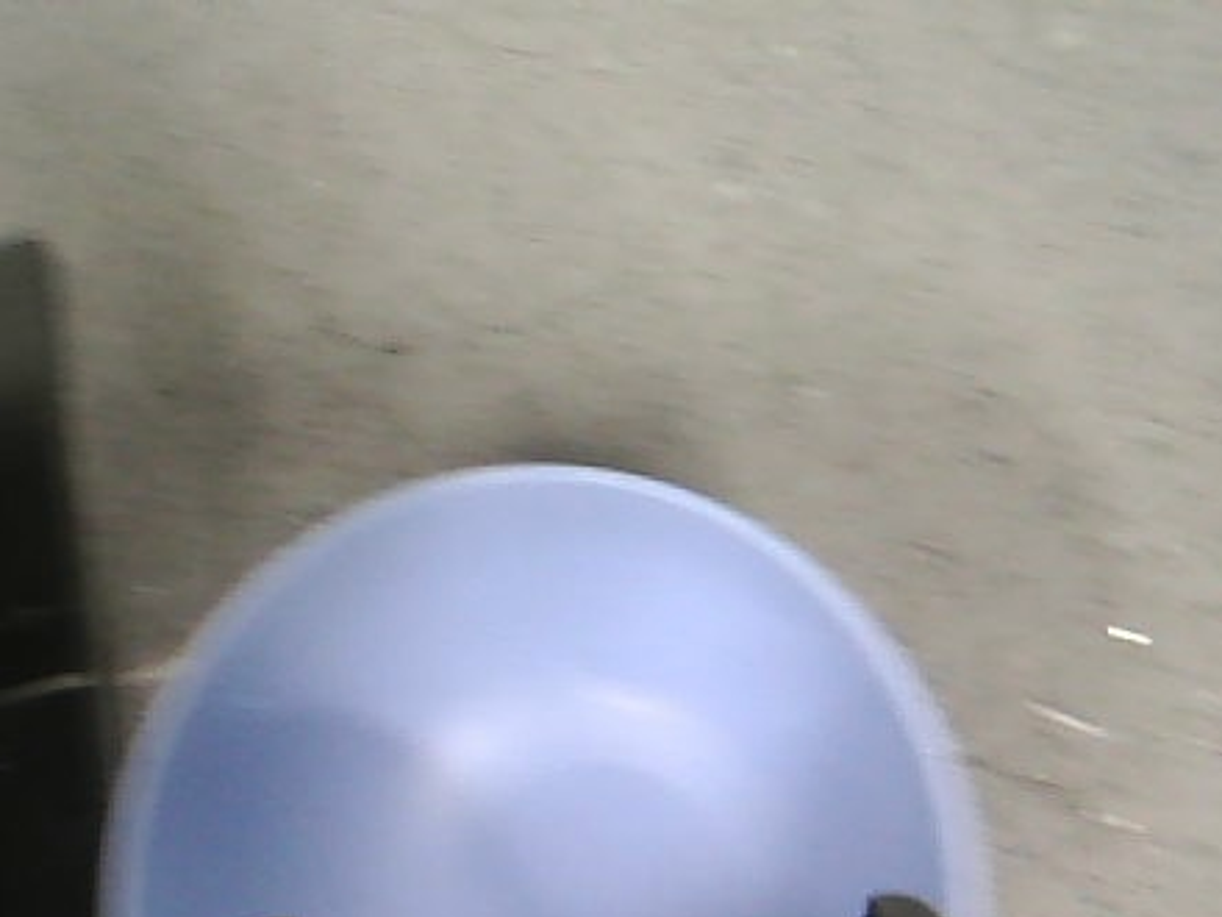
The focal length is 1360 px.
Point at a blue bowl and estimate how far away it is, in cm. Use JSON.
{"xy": [579, 771], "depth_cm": 30.7}
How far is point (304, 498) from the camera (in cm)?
34.5
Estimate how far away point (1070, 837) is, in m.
0.288
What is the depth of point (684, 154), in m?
0.354
